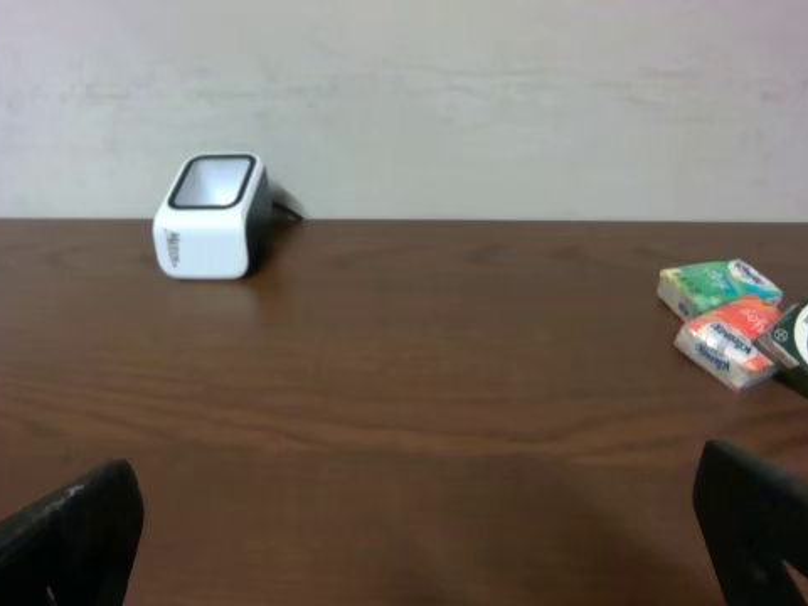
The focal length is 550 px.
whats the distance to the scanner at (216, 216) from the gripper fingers 0.431 m
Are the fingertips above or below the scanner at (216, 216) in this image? below
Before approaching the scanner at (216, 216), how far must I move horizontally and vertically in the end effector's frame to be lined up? 0.167 m to the left, 0.060 m down
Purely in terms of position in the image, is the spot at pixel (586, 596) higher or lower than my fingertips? lower
